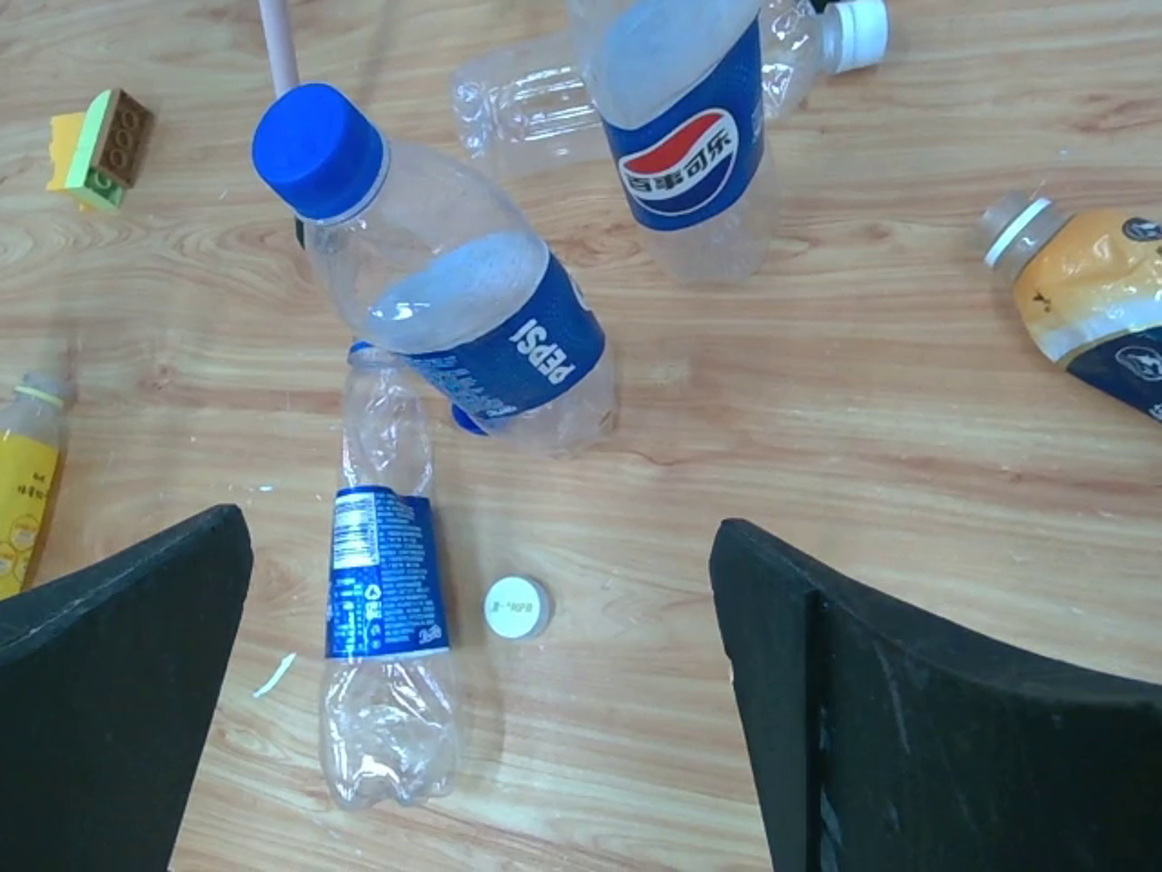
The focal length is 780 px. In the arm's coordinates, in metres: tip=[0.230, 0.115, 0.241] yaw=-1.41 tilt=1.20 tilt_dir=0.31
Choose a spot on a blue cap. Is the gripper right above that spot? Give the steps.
Blue cap: at (320, 153)
Spot straight below the gripper: (676, 607)
Error right in the image ≈ -0.042 m
Error up in the image ≈ 0.094 m
Image right, in the arm's axes = (cos(yaw), sin(yaw)) = (cos(-1.41), sin(-1.41)) = (0.160, -0.987)
Image up, in the arm's axes = (-sin(yaw), cos(yaw)) = (0.987, 0.160)
Move = error right · image right + error up · image up = -0.042 · (0.160, -0.987) + 0.094 · (0.987, 0.160) = (0.086, 0.056) m
Goal = tip + move = (0.230, 0.115) + (0.086, 0.056) = (0.316, 0.171) m
Length of the move = √(0.086² + 0.056²) = 0.103 m
Lined up (within 0.02 m)? 0.103 ≥ 0.02, so no
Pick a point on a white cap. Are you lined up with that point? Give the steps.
White cap: at (518, 607)
Spot straight below the gripper: (676, 607)
Error right in the image ≈ -0.073 m
Error up in the image ≈ 0.002 m
Image right, in the arm's axes = (cos(yaw), sin(yaw)) = (cos(-1.41), sin(-1.41)) = (0.160, -0.987)
Image up, in the arm's axes = (-sin(yaw), cos(yaw)) = (0.987, 0.160)
Move = error right · image right + error up · image up = -0.073 · (0.160, -0.987) + 0.002 · (0.987, 0.160) = (-0.010, 0.072) m
Goal = tip + move = (0.230, 0.115) + (-0.010, 0.072) = (0.220, 0.187) m
Length of the move = √((-0.010)² + 0.072²) = 0.073 m
Lined up (within 0.02 m)? 0.073 ≥ 0.02, so no
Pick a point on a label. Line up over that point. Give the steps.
Label: at (384, 580)
Spot straight below the gripper: (676, 607)
Error right in the image ≈ -0.120 m
Error up in the image ≈ 0.011 m
Image right, in the arm's axes = (cos(yaw), sin(yaw)) = (cos(-1.41), sin(-1.41)) = (0.160, -0.987)
Image up, in the arm's axes = (-sin(yaw), cos(yaw)) = (0.987, 0.160)
Move = error right · image right + error up · image up = -0.120 · (0.160, -0.987) + 0.011 · (0.987, 0.160) = (-0.008, 0.120) m
Goal = tip + move = (0.230, 0.115) + (-0.008, 0.120) = (0.222, 0.235) m
Length of the move = √((-0.008)² + 0.120²) = 0.120 m
Lined up before moving (within 0.02 m)? 0.120 ≥ 0.02, so no
